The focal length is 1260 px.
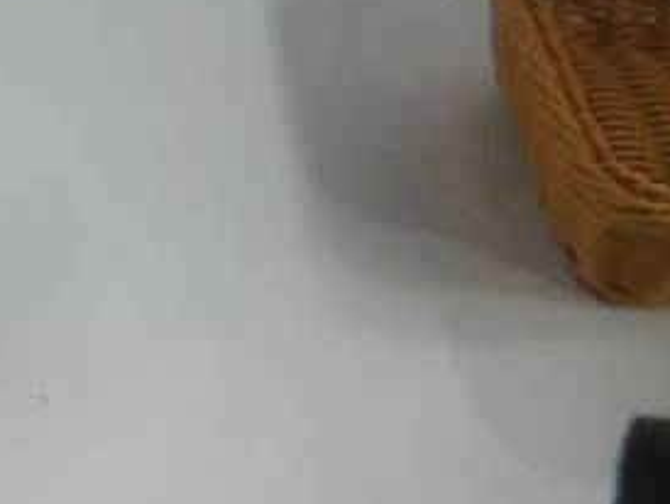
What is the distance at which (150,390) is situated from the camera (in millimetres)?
408

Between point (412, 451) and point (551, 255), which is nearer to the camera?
point (412, 451)

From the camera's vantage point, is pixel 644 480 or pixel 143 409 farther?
pixel 143 409

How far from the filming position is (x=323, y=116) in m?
0.502

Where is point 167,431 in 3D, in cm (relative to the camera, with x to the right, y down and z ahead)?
(-5.3, 5.7, 40.0)

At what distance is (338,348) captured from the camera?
0.430 meters

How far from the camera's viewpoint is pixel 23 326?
0.417 m

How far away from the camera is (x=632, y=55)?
1.777 feet

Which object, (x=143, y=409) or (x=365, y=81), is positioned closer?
(x=143, y=409)

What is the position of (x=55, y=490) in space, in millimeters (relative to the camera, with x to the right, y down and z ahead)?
(-86, 73, 381)

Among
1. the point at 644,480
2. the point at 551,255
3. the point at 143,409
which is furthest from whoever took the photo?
the point at 551,255

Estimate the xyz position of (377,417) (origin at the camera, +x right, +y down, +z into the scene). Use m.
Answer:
(0.014, 0.054, 0.415)

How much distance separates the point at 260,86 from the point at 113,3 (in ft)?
0.252

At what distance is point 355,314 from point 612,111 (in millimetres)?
150

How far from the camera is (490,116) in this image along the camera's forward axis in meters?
0.514

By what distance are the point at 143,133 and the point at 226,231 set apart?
0.187 ft

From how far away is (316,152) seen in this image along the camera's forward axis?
48.8 centimetres

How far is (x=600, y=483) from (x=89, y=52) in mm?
258

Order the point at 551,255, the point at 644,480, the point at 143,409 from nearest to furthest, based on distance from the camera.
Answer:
the point at 644,480 → the point at 143,409 → the point at 551,255

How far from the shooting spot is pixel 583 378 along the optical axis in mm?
437

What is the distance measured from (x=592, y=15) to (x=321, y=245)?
17.2cm

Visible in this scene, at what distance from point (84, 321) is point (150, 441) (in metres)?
0.052

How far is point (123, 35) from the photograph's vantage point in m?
0.516
